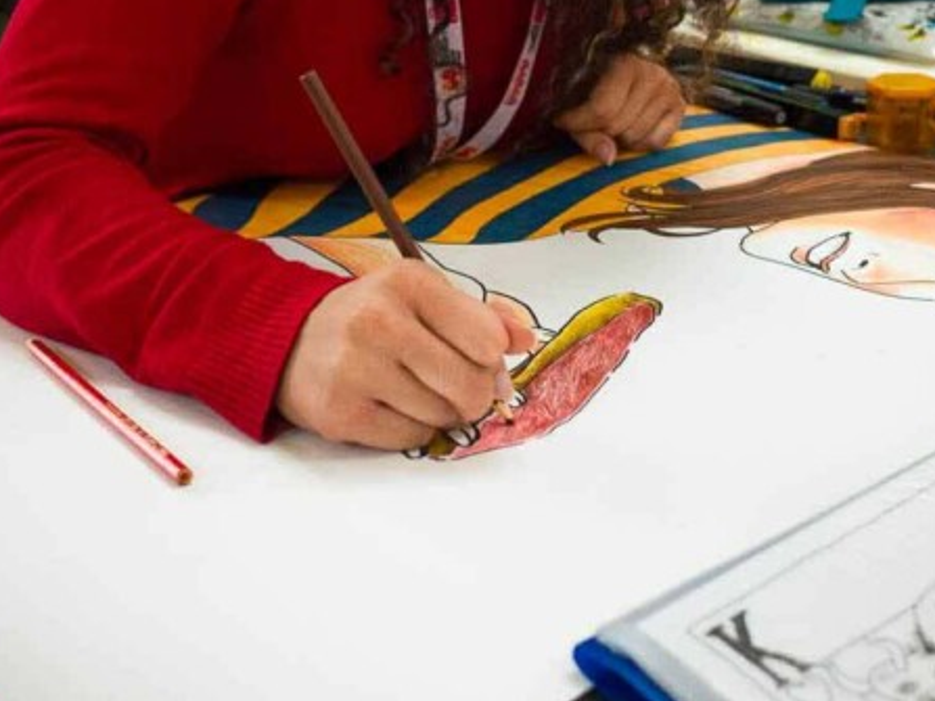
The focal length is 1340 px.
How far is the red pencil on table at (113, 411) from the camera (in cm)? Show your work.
Opposite edges: (27, 341), (190, 485)
Physical span ≈ 10.3 cm
Apparent span = √((190 − 27)² + (485 − 341)²) = 217 px
Depth = focal length × physical span / apparent span = 1340 × 10.3 / 217 = 63.6 cm
